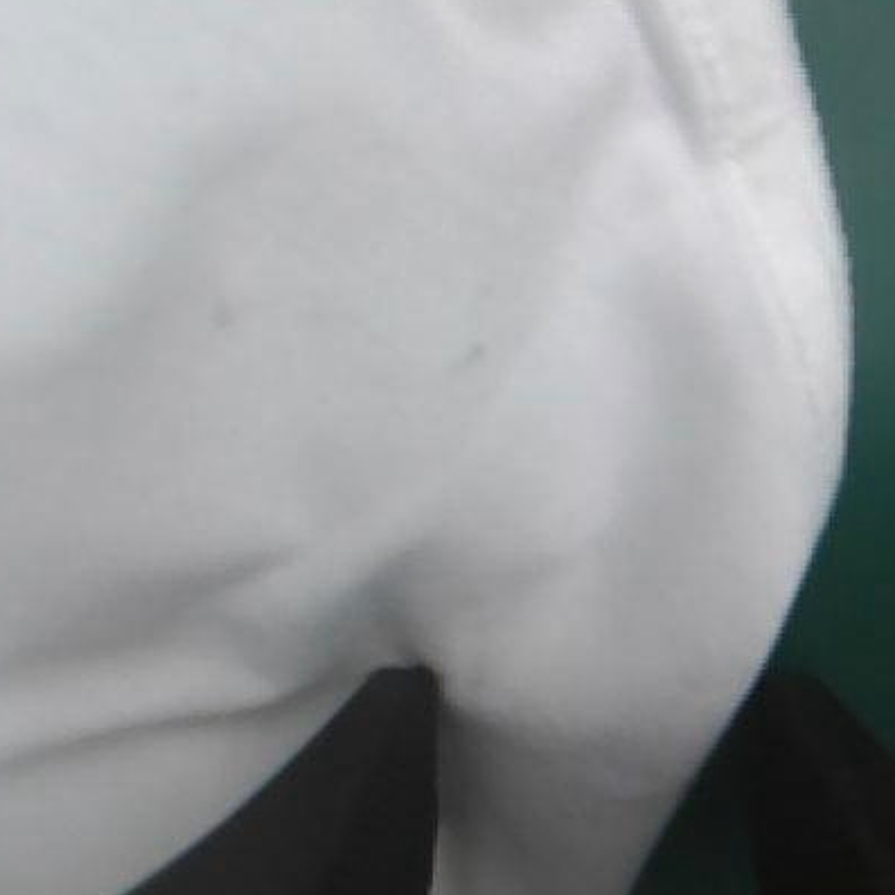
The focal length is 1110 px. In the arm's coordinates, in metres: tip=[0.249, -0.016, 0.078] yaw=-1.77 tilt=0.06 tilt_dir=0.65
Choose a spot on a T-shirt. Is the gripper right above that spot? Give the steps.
T-shirt: at (316, 309)
Spot straight below the gripper: (595, 752)
Error right in the image ≈ -0.029 m
Error up in the image ≈ 0.047 m
Image right, in the arm's axes = (cos(yaw), sin(yaw)) = (cos(-1.77), sin(-1.77)) = (-0.198, -0.980)
Image up, in the arm's axes = (-sin(yaw), cos(yaw)) = (0.980, -0.198)
Move = error right * image right + error up * image up = -0.029 * (-0.198, -0.980) + 0.047 * (0.980, -0.198) = (0.052, 0.019) m
New position = tip + move = (0.249, -0.016) + (0.052, 0.019) = (0.301, 0.003) m
Distance to move = sqrt(0.052^2 + 0.019^2) = 0.055 m
Lined up (within 0.02 m)? 0.055 >= 0.02, so no
